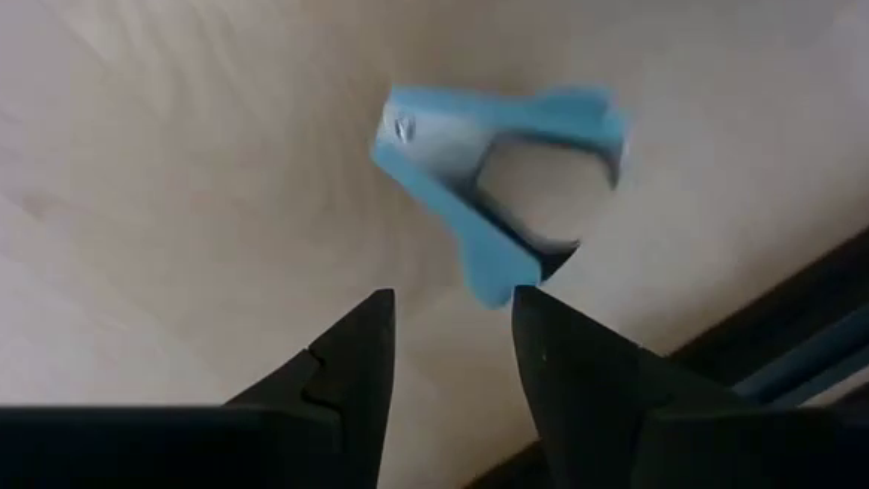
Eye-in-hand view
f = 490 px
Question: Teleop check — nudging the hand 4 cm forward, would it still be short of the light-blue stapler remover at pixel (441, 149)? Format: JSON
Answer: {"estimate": false}

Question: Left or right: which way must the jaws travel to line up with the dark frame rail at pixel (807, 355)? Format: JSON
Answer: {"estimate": "right"}

